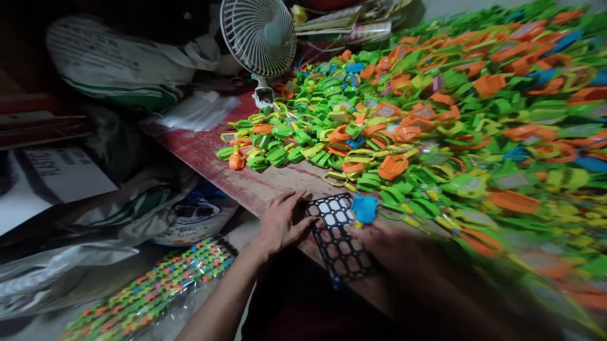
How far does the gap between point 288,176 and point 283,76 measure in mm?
689

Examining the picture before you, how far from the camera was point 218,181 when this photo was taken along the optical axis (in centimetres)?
38.0

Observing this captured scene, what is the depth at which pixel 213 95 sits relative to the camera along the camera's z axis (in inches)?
23.94

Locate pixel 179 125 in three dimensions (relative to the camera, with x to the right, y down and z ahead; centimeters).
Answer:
(-41.0, -21.1, 51.3)

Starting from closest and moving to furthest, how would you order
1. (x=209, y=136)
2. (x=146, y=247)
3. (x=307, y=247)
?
(x=307, y=247), (x=209, y=136), (x=146, y=247)

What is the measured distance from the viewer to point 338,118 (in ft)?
1.115

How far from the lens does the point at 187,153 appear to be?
0.443 meters

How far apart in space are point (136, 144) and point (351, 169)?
2.355 feet

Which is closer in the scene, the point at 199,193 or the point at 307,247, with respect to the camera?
the point at 307,247

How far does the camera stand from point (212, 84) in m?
0.633

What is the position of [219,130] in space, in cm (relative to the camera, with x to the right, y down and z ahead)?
(-26.3, -17.9, 49.7)

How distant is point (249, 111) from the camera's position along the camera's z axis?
55.8cm

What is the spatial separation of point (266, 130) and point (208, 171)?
8.47 inches

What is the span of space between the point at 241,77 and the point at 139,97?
0.425 m

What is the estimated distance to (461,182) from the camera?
276 mm

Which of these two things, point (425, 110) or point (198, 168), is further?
point (198, 168)

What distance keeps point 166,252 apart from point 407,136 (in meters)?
1.215

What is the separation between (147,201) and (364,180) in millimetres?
739

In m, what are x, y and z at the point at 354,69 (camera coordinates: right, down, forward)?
(0.187, -0.453, 0.497)

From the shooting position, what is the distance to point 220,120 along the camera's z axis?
20.73 inches

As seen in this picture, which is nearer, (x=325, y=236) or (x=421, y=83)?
(x=325, y=236)

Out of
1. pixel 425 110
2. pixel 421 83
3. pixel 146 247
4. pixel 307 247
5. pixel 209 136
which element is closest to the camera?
pixel 307 247

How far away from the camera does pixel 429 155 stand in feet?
0.970
